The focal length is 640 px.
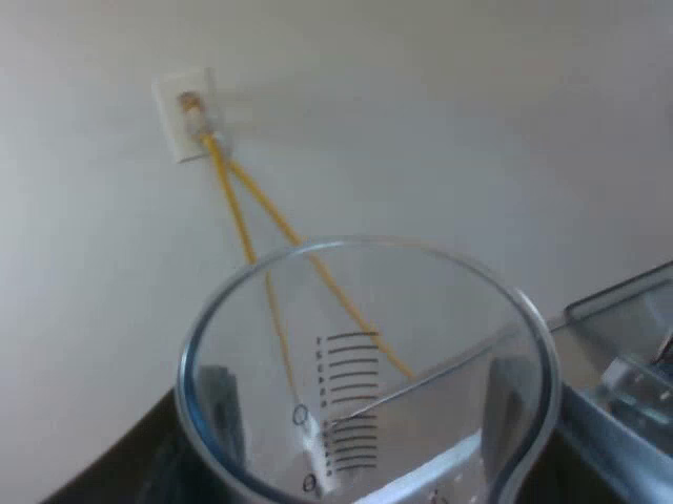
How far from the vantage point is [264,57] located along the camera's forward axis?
37.74 inches

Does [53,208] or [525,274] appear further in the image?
[525,274]

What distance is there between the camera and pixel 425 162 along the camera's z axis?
1042 mm

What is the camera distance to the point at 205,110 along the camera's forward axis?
3.105 feet

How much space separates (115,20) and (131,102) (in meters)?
0.109

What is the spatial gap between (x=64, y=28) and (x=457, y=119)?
0.591 meters

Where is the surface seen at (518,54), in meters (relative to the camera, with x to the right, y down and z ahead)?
(0.281, -0.346, 1.037)

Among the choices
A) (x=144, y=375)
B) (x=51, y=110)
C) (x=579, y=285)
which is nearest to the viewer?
(x=51, y=110)

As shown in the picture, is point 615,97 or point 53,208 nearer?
point 53,208

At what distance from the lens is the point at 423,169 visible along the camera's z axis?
104.5 centimetres

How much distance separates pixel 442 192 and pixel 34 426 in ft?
2.379

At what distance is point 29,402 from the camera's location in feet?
3.088

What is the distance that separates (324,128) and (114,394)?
0.523m

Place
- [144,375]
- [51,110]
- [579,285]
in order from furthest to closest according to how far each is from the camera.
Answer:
[579,285], [144,375], [51,110]

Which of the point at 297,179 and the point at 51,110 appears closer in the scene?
the point at 51,110

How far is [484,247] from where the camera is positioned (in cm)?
108.7

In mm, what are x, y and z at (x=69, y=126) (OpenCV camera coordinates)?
(-379, -196, 888)

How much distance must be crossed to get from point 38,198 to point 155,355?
11.12 inches

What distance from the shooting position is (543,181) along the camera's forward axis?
3.570 ft

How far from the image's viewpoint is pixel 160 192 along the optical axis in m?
0.949

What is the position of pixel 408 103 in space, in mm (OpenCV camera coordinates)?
(101, -262, 1015)

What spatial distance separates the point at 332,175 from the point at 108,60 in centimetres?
36.4

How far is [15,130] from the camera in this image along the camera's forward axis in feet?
2.834
